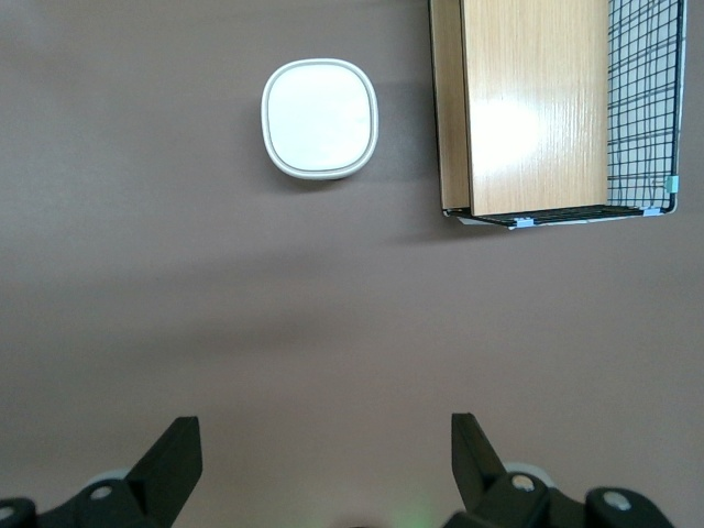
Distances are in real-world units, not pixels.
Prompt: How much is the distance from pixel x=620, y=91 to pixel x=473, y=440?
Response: approx. 18.3 in

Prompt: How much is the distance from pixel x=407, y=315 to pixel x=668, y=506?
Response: approx. 22.7 in

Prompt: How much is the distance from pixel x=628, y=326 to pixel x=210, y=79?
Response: approx. 29.2 in

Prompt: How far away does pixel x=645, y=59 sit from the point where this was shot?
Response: approx. 15.9 in

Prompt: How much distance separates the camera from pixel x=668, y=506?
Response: approx. 28.7 in

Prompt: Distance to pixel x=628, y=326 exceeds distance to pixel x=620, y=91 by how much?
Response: approx. 9.3 in

